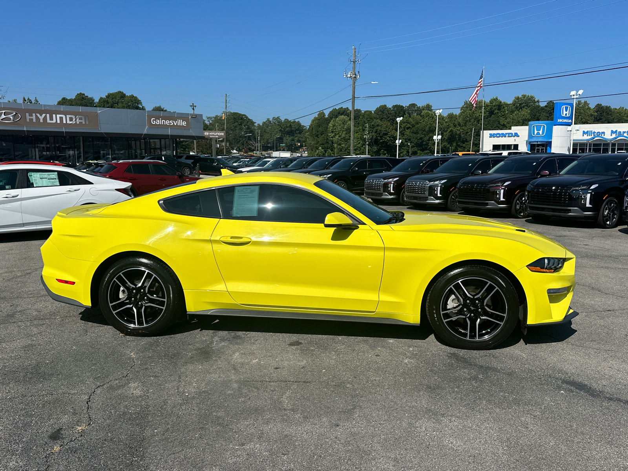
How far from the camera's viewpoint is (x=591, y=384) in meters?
3.72

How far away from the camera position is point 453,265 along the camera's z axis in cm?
432

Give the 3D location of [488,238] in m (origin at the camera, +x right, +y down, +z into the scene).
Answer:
(1.50, 0.02, 4.31)

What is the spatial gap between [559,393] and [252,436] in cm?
219

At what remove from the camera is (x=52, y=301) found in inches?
234

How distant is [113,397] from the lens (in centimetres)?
354

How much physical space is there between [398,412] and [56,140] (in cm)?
4273

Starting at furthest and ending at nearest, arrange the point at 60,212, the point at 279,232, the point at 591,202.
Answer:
the point at 591,202 > the point at 60,212 > the point at 279,232

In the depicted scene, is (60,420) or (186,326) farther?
(186,326)

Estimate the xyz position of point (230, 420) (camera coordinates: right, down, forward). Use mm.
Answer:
(-533, 1188, 3227)

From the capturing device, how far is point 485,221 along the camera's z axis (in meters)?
5.16

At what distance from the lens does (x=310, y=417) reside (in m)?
3.26

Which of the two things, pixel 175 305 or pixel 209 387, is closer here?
pixel 209 387

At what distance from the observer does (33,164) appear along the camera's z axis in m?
10.3

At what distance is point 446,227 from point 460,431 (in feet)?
6.57

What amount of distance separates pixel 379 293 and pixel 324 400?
3.90 ft

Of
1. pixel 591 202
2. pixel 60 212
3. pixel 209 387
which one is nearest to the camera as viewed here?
pixel 209 387

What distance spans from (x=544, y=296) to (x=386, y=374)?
1543 millimetres

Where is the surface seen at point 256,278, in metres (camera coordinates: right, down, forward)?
(-0.51, 0.38, 4.45)

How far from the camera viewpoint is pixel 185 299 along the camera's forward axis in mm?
4598

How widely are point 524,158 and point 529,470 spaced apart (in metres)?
13.3

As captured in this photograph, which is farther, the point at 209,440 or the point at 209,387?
the point at 209,387

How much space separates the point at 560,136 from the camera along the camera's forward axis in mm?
61031
